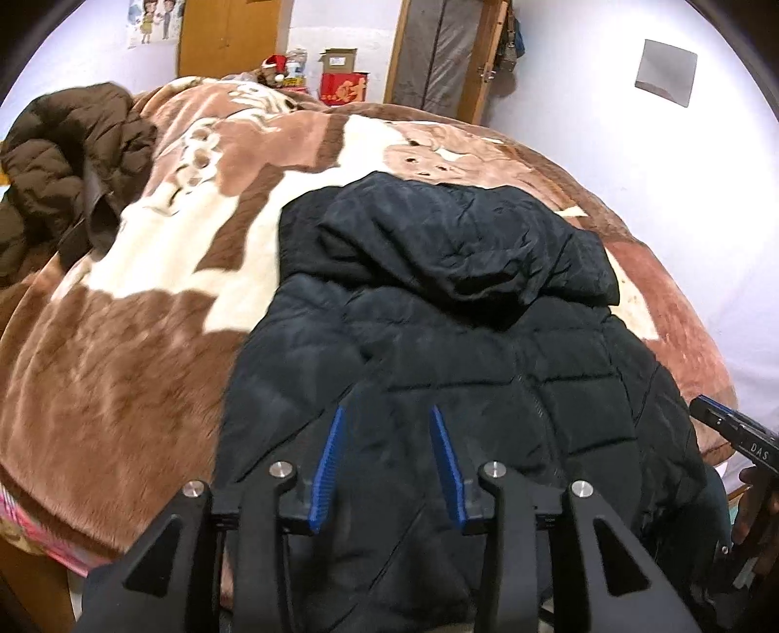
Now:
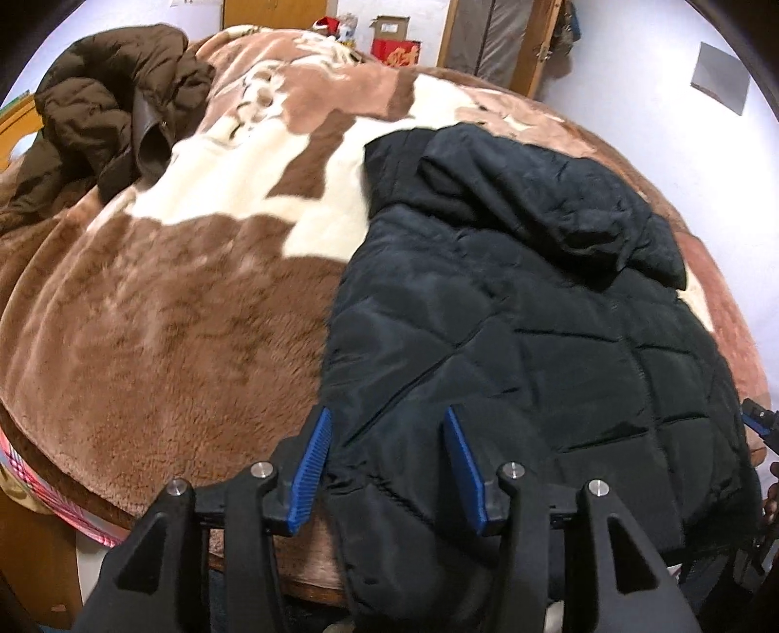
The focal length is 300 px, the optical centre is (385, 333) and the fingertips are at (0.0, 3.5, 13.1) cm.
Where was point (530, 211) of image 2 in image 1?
[420, 263]
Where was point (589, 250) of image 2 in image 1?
[483, 293]
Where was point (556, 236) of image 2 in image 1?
[446, 286]
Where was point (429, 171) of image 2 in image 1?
[326, 238]
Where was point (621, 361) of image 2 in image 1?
[516, 401]
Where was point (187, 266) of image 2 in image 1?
[132, 341]
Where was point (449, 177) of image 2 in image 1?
[344, 241]
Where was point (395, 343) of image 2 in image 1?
[269, 414]
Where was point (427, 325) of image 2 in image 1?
[297, 396]
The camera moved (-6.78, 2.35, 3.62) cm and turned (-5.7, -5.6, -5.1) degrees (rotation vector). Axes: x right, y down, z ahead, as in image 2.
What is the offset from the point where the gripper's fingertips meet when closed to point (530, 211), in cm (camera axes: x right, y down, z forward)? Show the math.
Same point in image 1: (420, 263)
Lens distortion: too large to triangulate
Estimated depth ≈ 24.8 cm
Right of the camera ≈ 14.1 cm
Down from the camera ≈ -11.9 cm
Offset = (right, down, depth) − fingertips = (14.1, -11.9, 24.8) − (0.0, 3.5, 13.1) = (14.1, -15.4, 11.7) cm
If I closed now, would that point be between the fingertips? no
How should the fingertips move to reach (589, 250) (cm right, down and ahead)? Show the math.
Same point in image 1: (483, 293)
Lens distortion: too large to triangulate
Estimated depth ≈ 23.2 cm
Right of the camera ≈ 19.7 cm
Down from the camera ≈ -8.1 cm
Offset = (right, down, depth) − fingertips = (19.7, -8.1, 23.2) − (0.0, 3.5, 13.1) = (19.7, -11.6, 10.1) cm
If I closed now, would that point be between the fingertips? no
